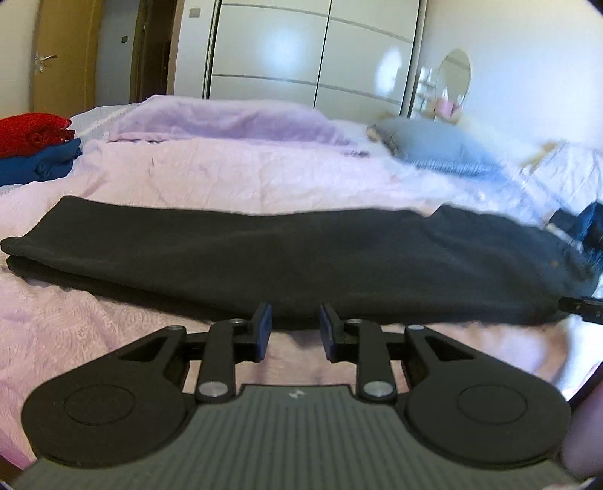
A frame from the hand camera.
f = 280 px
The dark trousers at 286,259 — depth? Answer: 245 mm
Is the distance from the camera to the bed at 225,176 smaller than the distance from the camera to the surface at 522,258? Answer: no
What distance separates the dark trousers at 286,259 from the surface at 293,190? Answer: 272 mm
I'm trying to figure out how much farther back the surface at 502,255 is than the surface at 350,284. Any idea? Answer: 100 mm
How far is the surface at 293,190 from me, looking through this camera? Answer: 495 mm
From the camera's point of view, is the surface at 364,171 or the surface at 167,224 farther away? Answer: the surface at 364,171
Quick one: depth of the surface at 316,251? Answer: 261 mm
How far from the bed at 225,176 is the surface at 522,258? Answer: 529 mm
